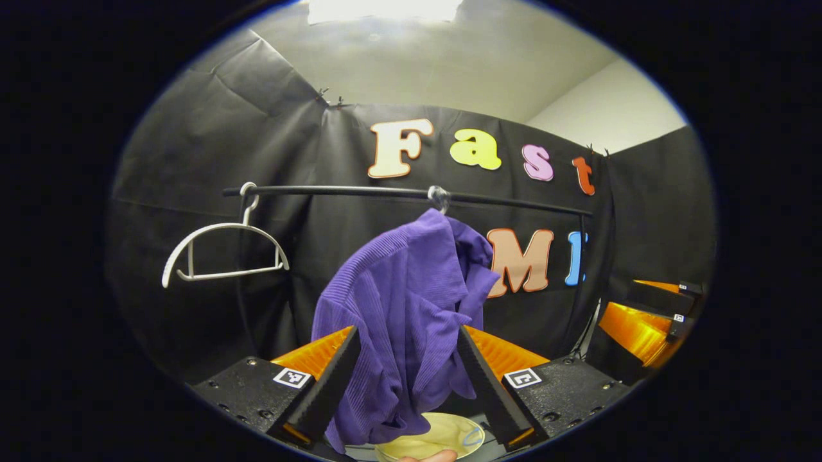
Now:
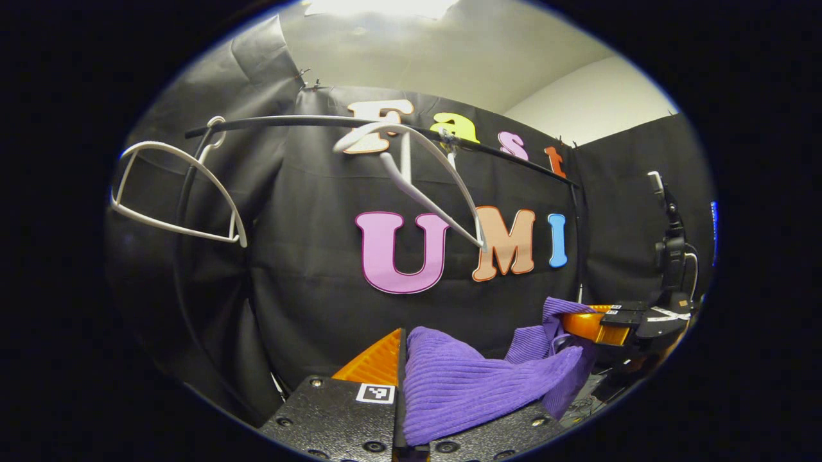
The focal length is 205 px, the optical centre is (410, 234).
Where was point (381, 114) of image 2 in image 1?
[402, 136]
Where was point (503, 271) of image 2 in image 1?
[514, 288]
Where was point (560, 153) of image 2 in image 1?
[590, 164]
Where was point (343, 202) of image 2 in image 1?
[369, 223]
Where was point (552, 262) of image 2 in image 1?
[568, 280]
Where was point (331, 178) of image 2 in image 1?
[358, 201]
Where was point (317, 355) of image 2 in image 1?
hidden
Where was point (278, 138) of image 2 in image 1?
[309, 165]
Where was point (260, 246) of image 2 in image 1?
[299, 260]
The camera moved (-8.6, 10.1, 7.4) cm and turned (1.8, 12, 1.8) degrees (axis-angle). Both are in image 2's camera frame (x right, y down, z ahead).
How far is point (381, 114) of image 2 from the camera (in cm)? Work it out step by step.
Same point in image 1: (402, 136)
Lens distortion: too large to triangulate
Estimated depth ≈ 65.8 cm
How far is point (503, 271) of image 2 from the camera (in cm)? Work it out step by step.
Same point in image 1: (514, 288)
Lens distortion: too large to triangulate
Estimated depth ≈ 68.7 cm
